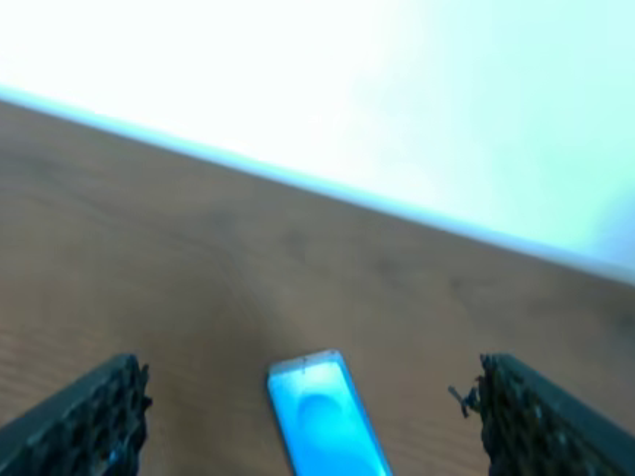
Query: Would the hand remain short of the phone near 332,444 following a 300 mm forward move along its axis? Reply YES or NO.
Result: NO
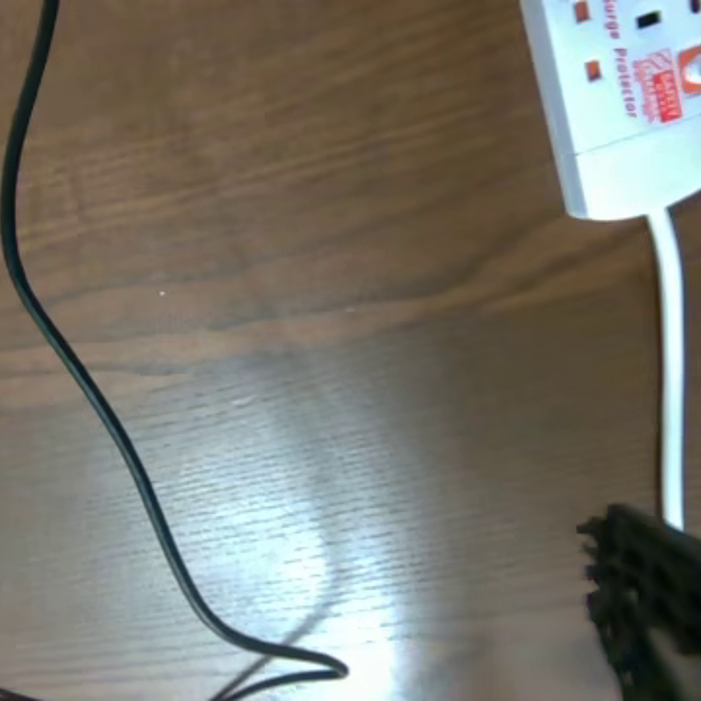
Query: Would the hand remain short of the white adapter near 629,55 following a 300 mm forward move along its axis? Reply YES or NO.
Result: NO
